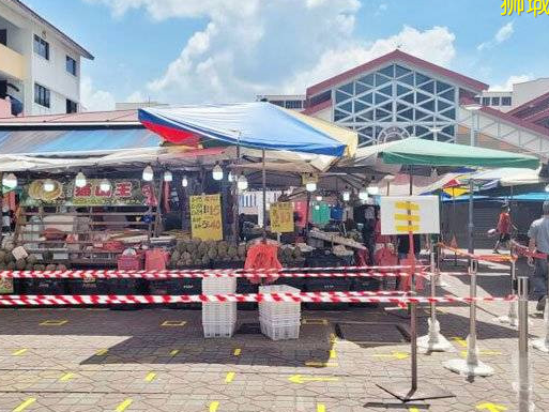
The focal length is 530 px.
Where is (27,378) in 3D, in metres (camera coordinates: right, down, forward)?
(-2.83, 1.97, 5.87)

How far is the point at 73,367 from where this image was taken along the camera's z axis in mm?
6290

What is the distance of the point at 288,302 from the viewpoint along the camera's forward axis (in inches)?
298

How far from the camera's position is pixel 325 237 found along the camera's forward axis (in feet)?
38.3

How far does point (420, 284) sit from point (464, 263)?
28.0 feet

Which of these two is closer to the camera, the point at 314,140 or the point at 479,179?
the point at 314,140

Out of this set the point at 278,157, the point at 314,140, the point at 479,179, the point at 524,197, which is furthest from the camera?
the point at 524,197

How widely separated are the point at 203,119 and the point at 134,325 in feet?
12.0

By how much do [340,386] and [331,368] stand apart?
656 millimetres

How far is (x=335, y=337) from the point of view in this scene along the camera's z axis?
796 cm

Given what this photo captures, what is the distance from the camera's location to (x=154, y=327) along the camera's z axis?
8486 millimetres

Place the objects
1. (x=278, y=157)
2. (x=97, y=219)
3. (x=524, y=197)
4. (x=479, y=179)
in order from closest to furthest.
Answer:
1. (x=278, y=157)
2. (x=97, y=219)
3. (x=479, y=179)
4. (x=524, y=197)

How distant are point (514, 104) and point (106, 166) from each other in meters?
56.9

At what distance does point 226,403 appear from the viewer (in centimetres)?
511

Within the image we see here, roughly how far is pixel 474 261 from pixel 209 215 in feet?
17.8

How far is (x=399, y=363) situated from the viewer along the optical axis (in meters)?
6.69

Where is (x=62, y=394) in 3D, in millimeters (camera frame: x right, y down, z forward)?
(-2201, 1958, 5339)

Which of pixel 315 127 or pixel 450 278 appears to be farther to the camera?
pixel 450 278

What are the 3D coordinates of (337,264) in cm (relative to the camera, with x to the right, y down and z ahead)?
(121, 114, 1031)

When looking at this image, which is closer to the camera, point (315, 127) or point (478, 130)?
point (315, 127)

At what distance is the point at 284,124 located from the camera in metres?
9.41

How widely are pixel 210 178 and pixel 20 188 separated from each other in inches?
189

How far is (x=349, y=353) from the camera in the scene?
7.08m
